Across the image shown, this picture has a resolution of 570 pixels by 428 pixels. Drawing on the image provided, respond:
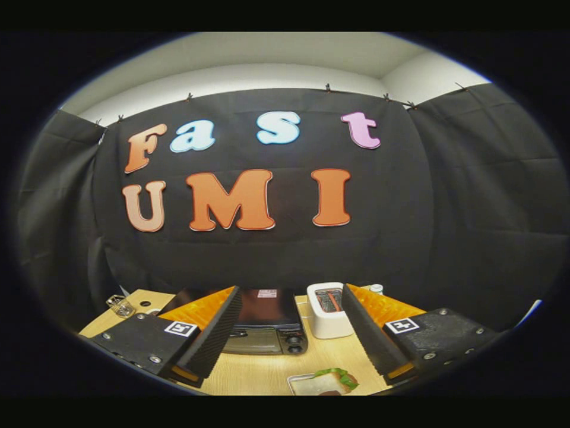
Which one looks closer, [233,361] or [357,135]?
[233,361]

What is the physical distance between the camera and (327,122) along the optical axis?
781 millimetres

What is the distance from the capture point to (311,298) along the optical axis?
50.9 cm

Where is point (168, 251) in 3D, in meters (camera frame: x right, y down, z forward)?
(-0.554, 0.198, 0.790)

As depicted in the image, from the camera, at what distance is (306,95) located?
776 millimetres

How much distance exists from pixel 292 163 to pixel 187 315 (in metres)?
0.763

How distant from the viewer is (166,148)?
761 mm

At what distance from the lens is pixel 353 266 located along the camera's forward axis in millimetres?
801

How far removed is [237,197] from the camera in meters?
0.779

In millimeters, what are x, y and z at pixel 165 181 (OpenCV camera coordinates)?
(-551, -177, 768)

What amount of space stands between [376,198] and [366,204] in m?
0.062

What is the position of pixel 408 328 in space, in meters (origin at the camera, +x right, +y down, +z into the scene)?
(0.056, 0.060, 0.060)

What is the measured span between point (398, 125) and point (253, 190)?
33.09 inches

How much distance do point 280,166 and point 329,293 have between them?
579 millimetres

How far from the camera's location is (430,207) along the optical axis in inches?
31.29

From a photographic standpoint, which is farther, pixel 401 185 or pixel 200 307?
pixel 401 185

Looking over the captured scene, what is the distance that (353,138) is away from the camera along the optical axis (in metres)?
0.789

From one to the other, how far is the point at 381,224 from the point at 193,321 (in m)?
0.865

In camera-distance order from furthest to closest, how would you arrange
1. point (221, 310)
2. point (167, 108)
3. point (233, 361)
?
point (167, 108)
point (233, 361)
point (221, 310)

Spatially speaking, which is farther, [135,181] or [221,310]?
[135,181]

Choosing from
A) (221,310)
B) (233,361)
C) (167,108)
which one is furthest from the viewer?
(167,108)

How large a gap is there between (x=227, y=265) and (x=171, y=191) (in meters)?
0.460

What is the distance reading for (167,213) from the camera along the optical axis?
30.70 inches
